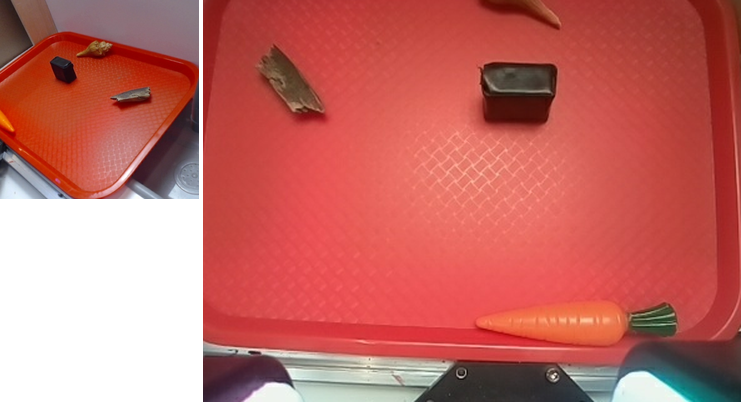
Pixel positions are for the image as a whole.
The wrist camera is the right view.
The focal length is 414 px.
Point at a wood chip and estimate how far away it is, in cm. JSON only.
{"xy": [290, 81], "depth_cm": 29.6}
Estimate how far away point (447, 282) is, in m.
0.29
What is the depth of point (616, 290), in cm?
29.0
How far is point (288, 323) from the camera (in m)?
0.29
